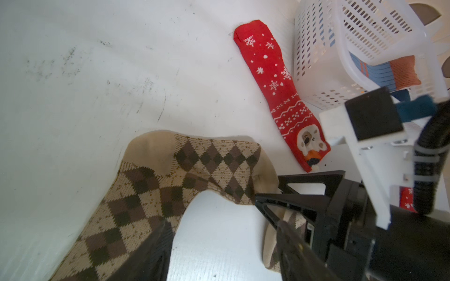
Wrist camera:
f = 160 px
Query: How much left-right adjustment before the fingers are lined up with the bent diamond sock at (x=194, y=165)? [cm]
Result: 3.3 cm left, more or less.
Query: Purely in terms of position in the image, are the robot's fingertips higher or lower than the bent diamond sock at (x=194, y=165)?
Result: In the image, the robot's fingertips appear lower than the bent diamond sock at (x=194, y=165).
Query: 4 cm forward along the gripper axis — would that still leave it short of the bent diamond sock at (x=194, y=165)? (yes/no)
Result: yes
